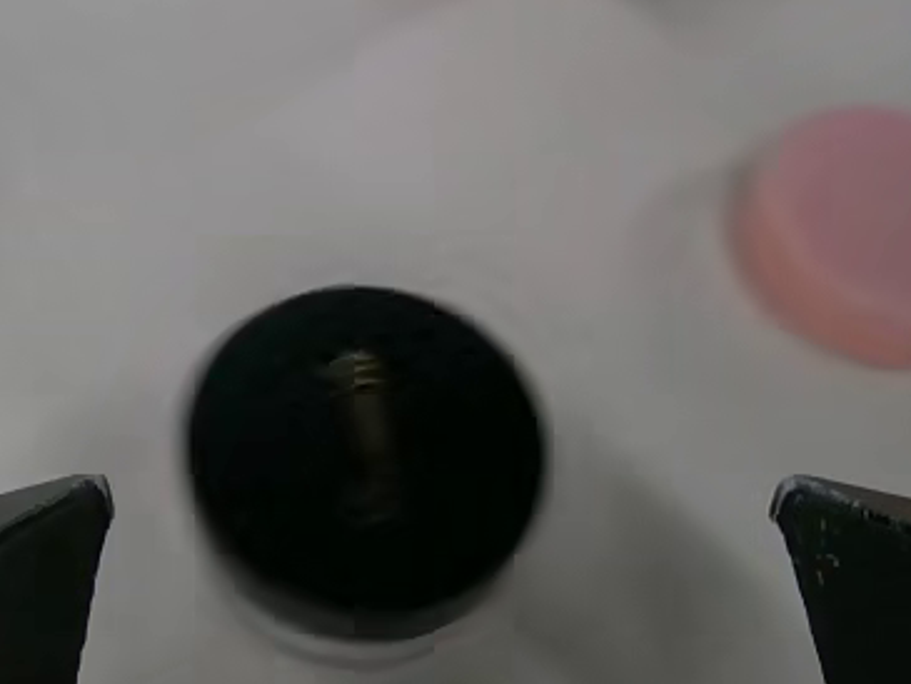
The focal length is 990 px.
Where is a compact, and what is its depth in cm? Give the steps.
Position in the image: (363, 428)
Edges: (230, 336), (486, 592)
Size in the image = √((486 - 230)² + (592 - 336)²) = 362 px
True size ≈ 5.1 cm
Depth = focal length · true size / size in the image = 990 · 5.1 / 362 = 13.9 cm
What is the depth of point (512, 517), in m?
0.134
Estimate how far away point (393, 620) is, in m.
0.131
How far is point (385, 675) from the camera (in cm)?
14.5
